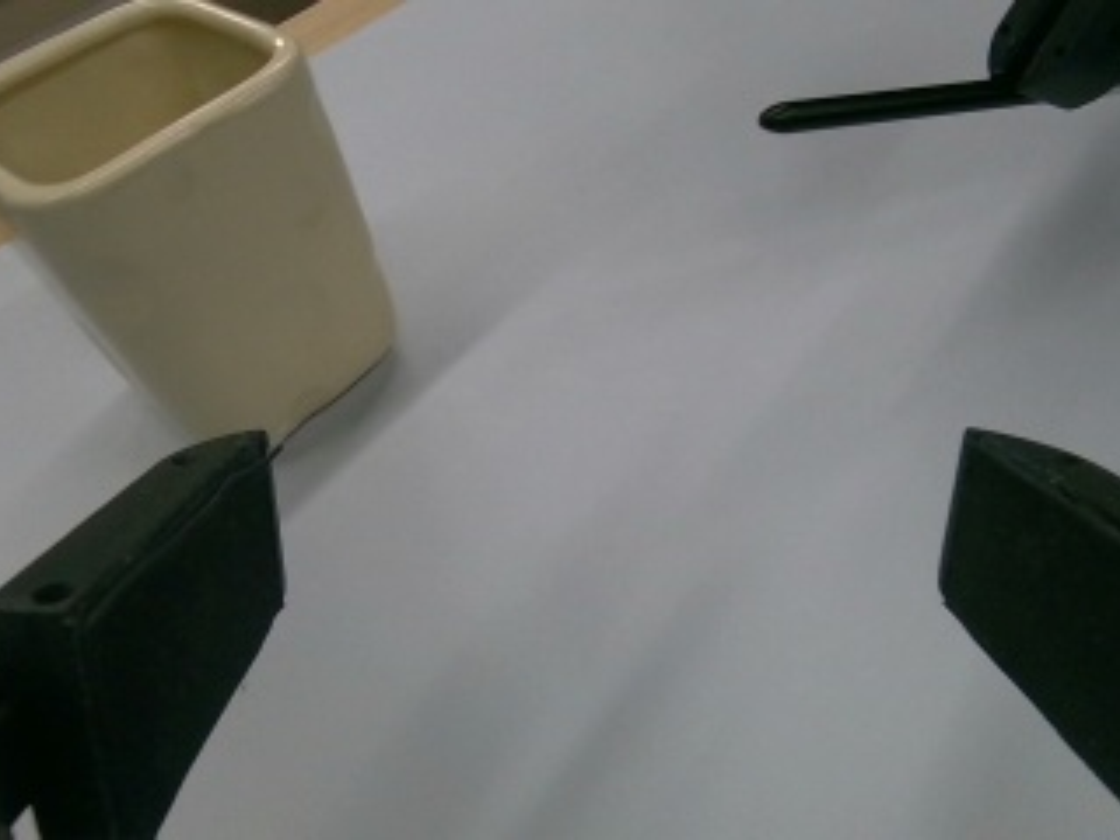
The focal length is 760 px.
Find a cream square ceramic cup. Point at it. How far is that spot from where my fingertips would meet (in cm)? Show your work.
Where the fingertips would meet: at (602, 463), depth: about 11.2 cm
Cream square ceramic cup: at (194, 180), depth: about 17.7 cm
Ahead = object depth - fingertip depth = 17.7 - 11.2 = 6.5 cm
Right of the fingertips: about -8.9 cm
Down from the fingertips: about -6.3 cm
Distance = sqrt(ahead^2 + right^2 + down^2) = sqrt(6.5^2 + (-8.9)^2 + (-6.3)^2) = 12.7 cm
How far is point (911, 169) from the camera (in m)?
0.299
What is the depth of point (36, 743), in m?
0.061
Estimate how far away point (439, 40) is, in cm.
40.9
